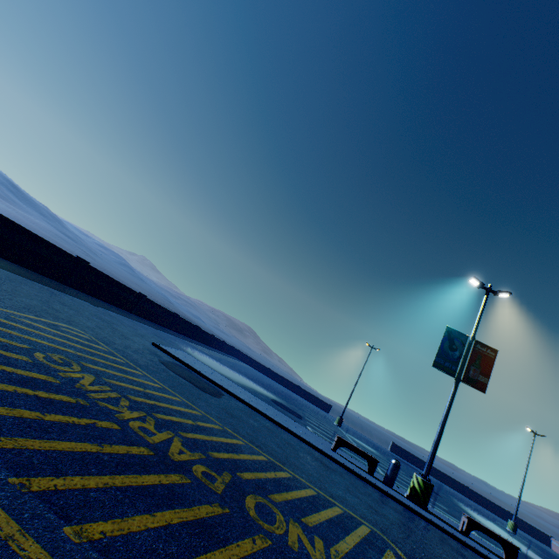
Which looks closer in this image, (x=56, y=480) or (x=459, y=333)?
(x=56, y=480)

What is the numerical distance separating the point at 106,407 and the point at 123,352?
4.10 metres

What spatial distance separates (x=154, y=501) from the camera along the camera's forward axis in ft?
9.01

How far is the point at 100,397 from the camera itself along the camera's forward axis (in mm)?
4258

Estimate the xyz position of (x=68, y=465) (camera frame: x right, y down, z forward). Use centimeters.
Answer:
(-194, 170, 257)

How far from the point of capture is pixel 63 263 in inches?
532

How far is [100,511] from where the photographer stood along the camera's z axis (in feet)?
7.48

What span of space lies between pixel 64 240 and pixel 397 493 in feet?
139

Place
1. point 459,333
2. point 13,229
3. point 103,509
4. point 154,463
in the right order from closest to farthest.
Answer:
1. point 103,509
2. point 154,463
3. point 13,229
4. point 459,333

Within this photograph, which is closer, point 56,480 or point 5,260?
point 56,480

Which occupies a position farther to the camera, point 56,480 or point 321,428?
point 321,428

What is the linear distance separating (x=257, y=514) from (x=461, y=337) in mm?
12476

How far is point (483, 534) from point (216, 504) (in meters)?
18.2

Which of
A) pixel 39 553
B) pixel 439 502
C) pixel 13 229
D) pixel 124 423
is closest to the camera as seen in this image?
pixel 39 553

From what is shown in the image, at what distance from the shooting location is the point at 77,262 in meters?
14.1

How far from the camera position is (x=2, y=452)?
7.48ft

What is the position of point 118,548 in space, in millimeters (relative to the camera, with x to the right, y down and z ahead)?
(-1188, 1980, 2061)

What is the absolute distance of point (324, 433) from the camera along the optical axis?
1659 centimetres

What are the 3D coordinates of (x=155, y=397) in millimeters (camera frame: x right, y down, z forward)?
(-2517, 2393, 5652)

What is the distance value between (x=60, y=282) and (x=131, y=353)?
8818 mm

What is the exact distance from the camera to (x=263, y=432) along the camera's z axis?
8.06m

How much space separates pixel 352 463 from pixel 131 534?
11.1 metres

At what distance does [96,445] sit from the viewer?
3.09 m
